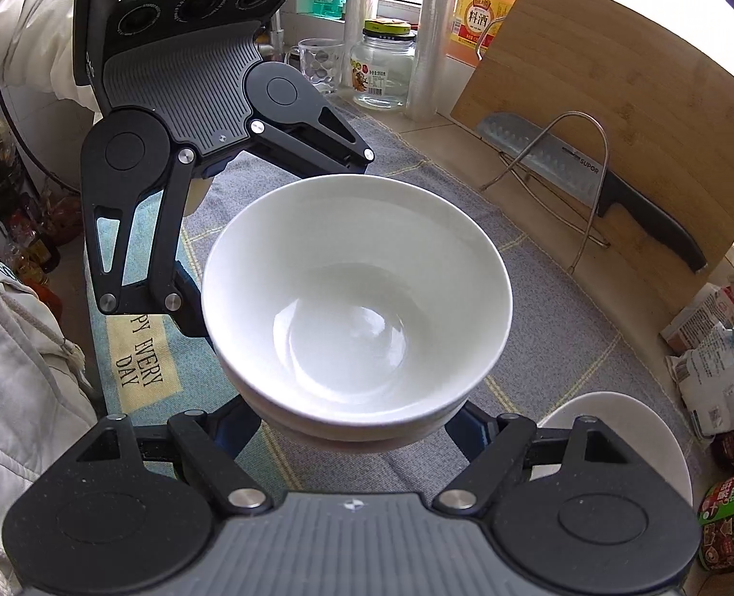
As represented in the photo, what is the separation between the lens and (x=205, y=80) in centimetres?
12.2

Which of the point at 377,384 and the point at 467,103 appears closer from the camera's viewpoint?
the point at 377,384

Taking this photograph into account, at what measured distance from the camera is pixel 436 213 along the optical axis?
140 millimetres

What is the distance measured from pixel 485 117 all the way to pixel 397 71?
0.189m

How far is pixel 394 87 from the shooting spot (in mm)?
493

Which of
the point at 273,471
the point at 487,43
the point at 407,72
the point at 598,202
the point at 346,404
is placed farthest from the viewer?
the point at 407,72

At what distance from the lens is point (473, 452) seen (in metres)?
0.103

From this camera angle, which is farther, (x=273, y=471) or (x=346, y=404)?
(x=273, y=471)

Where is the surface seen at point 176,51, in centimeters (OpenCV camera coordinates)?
(-7.9, -10.7, 10.9)

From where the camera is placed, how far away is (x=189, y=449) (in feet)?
0.225

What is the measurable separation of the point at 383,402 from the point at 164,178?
0.118 m

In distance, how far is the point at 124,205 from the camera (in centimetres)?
10.4

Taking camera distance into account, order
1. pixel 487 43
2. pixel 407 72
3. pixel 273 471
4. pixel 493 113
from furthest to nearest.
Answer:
pixel 407 72
pixel 487 43
pixel 493 113
pixel 273 471

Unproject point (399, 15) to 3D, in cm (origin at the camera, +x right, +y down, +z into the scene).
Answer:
(7.9, -63.1, 60.8)

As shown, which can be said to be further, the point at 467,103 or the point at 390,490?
the point at 467,103

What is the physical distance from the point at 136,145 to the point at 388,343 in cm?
12.7

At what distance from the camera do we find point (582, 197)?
30.2cm

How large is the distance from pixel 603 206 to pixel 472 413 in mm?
291

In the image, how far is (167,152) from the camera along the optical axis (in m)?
0.114

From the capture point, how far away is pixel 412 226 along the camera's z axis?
145mm

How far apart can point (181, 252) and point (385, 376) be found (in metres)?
0.252

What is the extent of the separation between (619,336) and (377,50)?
0.499 m

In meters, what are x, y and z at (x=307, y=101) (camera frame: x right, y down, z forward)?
(-0.028, -0.097, 0.156)
